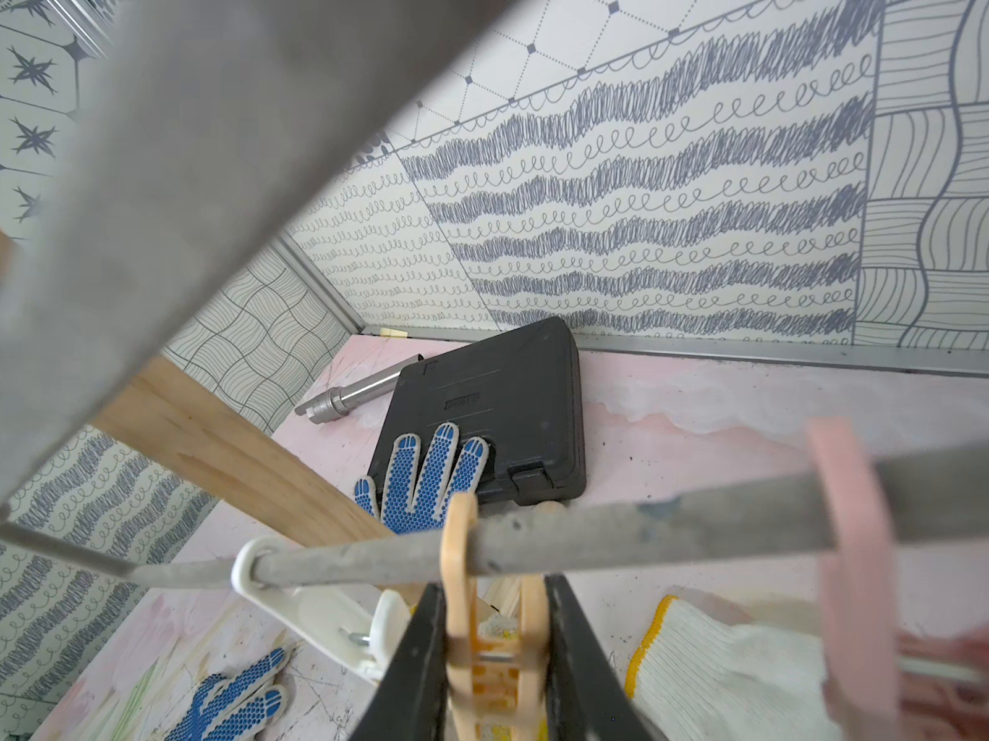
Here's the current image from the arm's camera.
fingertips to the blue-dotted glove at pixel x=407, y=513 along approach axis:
23.3 cm.
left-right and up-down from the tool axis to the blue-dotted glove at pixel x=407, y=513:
Left by 8.2 cm / down by 21.1 cm.
